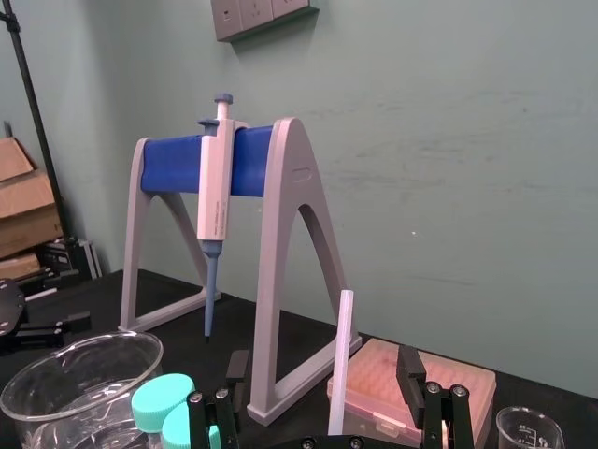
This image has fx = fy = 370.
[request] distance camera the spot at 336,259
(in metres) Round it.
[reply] 0.40
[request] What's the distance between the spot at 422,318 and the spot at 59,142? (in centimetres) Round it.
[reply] 163
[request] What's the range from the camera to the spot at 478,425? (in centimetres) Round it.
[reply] 26
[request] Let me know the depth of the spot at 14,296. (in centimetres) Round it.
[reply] 36
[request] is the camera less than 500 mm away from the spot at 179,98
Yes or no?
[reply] no
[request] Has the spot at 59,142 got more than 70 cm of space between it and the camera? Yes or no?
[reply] yes
